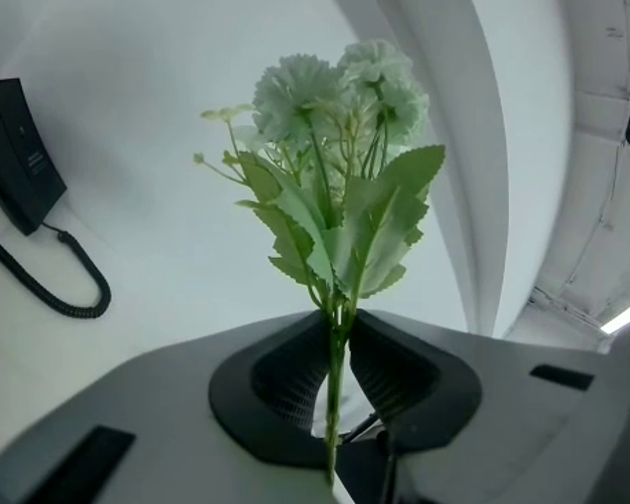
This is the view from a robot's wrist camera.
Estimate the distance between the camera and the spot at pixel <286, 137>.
9.6 cm

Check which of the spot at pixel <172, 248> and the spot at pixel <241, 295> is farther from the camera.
The spot at pixel <241, 295>

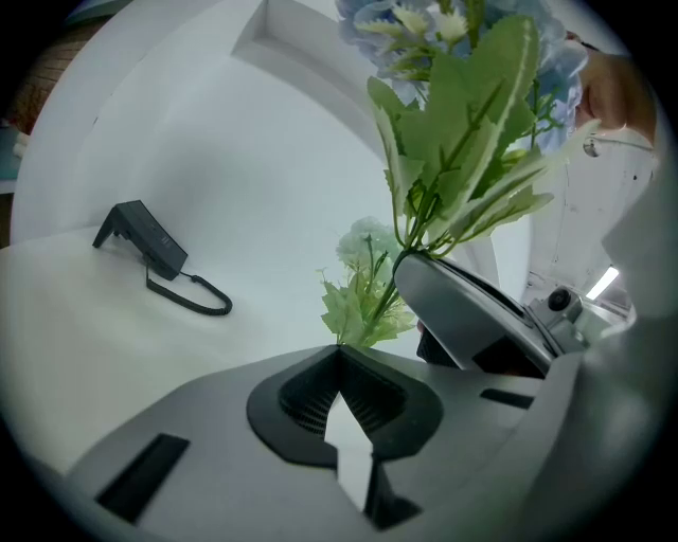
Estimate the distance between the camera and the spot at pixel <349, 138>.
40.4 cm

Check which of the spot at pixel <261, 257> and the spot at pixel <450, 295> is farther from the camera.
The spot at pixel <261, 257>

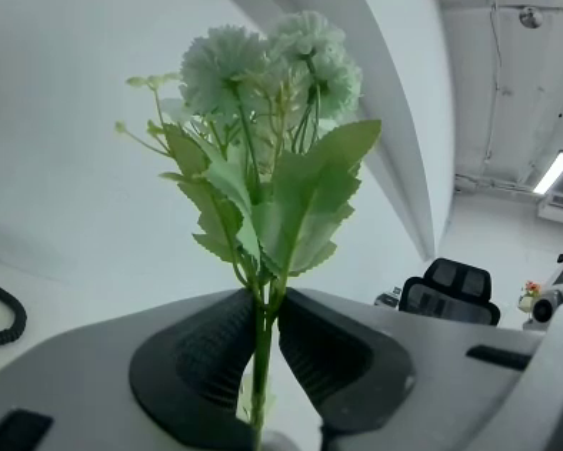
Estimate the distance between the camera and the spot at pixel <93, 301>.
27.9 cm

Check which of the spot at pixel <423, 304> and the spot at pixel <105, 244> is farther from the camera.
The spot at pixel <423, 304>

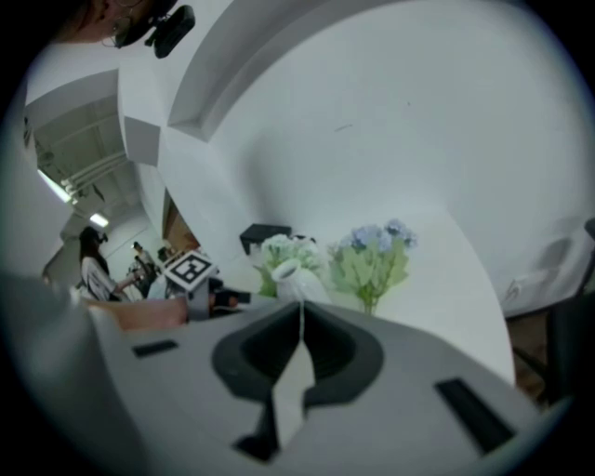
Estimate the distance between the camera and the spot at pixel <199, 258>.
20.1 cm

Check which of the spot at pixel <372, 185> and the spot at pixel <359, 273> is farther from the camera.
The spot at pixel <372, 185>

